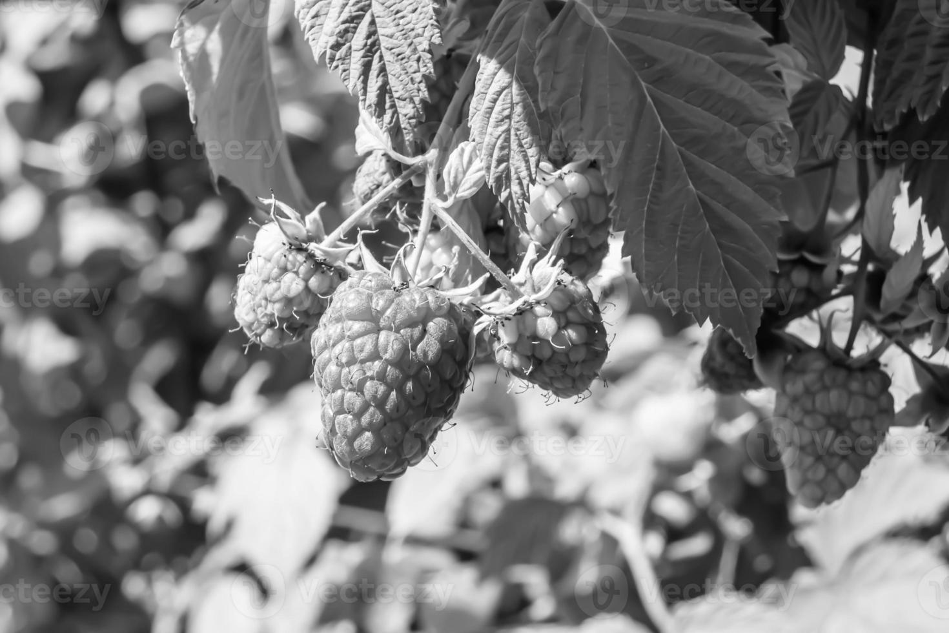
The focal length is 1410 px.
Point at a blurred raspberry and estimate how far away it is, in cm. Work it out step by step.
Location: (829, 424)
Endpoints: (813, 507), (843, 361)
Size in the image = sqrt((843 - 813)^2 + (507 - 361)^2) = 149 px
True size: about 2.2 cm
Distance = focal length * true size / size in the image = 1410 * 2.2 / 149 = 20.8 cm
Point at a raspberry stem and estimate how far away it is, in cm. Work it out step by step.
Location: (371, 205)
Endpoints: (323, 245), (424, 161)
Size in the image = sqrt((424 - 323)^2 + (245 - 161)^2) = 131 px
True size: about 1.7 cm
Distance = focal length * true size / size in the image = 1410 * 1.7 / 131 = 18.3 cm
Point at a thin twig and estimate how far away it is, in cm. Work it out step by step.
Location: (864, 179)
Endpoints: (849, 353), (869, 14)
Size in the image = sqrt((869 - 849)^2 + (353 - 14)^2) = 340 px
True size: about 5.0 cm
Distance = focal length * true size / size in the image = 1410 * 5.0 / 340 = 20.7 cm
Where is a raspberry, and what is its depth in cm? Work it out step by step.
Location: (387, 371)
Endpoints: (372, 479), (401, 285)
Size in the image = sqrt((401 - 372)^2 + (479 - 285)^2) = 196 px
True size: about 2.5 cm
Distance = focal length * true size / size in the image = 1410 * 2.5 / 196 = 18.0 cm
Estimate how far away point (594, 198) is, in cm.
18.4
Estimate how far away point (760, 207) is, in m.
0.176
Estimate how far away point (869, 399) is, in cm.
21.0
